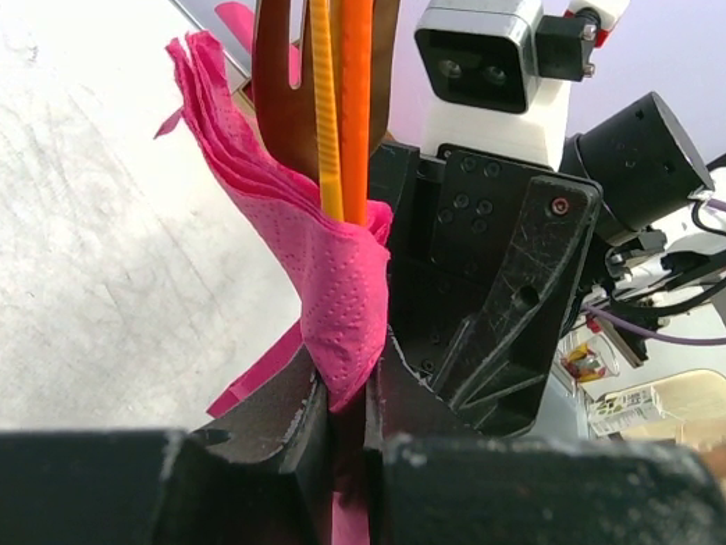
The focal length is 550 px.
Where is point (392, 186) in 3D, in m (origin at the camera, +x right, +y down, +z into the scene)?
(0.012, -0.033, 0.211)

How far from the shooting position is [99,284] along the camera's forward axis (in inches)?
16.28

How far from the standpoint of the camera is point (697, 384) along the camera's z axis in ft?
7.300

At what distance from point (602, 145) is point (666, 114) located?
3.0cm

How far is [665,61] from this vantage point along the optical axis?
2.029ft

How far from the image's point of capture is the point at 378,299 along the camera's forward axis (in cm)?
10.7

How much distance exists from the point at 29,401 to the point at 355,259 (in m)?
0.328

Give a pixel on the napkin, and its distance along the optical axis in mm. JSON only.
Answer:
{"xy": [340, 275], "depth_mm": 104}

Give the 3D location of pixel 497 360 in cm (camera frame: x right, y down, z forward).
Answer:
(4.8, 3.1, 19.2)

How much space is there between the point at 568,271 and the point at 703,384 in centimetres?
247.5

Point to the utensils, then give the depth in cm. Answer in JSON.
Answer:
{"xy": [326, 68], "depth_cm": 9.7}

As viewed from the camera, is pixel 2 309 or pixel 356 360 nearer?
pixel 356 360

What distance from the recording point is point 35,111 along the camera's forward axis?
0.441 metres

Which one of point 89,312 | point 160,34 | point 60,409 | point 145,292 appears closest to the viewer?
point 60,409

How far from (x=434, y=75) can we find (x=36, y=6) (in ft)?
1.493

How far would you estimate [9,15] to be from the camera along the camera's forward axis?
0.464 meters

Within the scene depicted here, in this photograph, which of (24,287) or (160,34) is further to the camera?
(160,34)

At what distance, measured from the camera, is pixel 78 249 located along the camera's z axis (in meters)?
0.414

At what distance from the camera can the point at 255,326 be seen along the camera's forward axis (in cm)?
50.6
